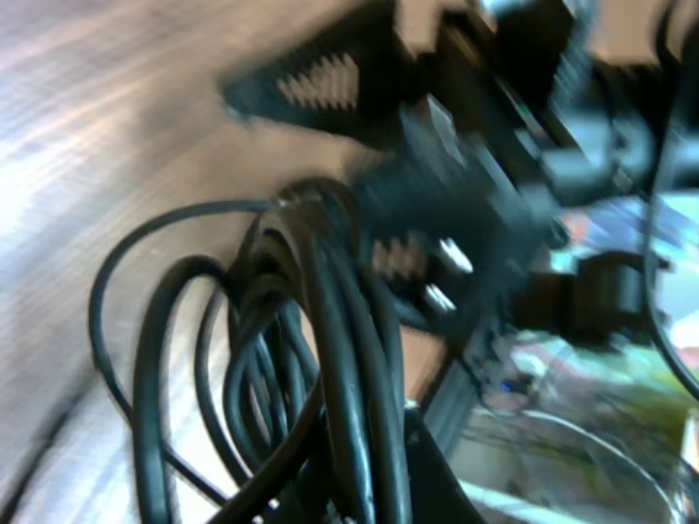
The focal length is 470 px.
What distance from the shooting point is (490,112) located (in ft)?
0.45

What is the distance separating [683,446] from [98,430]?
58.88 inches

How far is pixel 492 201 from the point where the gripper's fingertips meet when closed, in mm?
62

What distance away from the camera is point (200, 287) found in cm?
29.2

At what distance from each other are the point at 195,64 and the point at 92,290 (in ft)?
0.47

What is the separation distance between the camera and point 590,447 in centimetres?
151.0

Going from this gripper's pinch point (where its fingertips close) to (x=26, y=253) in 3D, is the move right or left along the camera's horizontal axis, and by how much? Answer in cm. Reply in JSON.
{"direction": "left", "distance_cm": 16.0}

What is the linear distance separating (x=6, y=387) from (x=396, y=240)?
0.684ft

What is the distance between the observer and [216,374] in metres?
0.30

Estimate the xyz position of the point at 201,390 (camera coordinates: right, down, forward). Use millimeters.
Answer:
(-88, 77, 290)

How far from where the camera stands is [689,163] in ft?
0.57

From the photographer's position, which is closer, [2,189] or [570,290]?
[2,189]

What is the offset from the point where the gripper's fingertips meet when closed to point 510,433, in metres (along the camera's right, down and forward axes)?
(0.608, 0.619, 1.658)

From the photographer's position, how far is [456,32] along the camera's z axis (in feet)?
0.57

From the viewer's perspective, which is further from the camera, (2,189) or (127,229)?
(127,229)

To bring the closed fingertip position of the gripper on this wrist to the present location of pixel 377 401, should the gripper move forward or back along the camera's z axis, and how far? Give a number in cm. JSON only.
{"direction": "back", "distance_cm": 2.5}

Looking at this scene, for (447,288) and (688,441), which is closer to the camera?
(447,288)

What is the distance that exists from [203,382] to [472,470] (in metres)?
1.88

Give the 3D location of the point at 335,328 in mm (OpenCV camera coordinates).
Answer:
(-2, 11, 77)

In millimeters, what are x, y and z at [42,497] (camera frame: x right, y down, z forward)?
(-148, 114, 240)

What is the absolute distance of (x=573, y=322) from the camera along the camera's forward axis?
1.294ft

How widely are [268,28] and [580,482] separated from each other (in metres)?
1.79

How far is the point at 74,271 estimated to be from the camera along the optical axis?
250 mm

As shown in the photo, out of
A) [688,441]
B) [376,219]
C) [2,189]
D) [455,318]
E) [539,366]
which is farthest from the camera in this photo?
[539,366]

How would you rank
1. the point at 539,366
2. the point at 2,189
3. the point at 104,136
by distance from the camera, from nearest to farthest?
the point at 2,189, the point at 104,136, the point at 539,366

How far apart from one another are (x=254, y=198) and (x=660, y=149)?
0.23m

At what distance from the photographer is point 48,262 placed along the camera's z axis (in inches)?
9.55
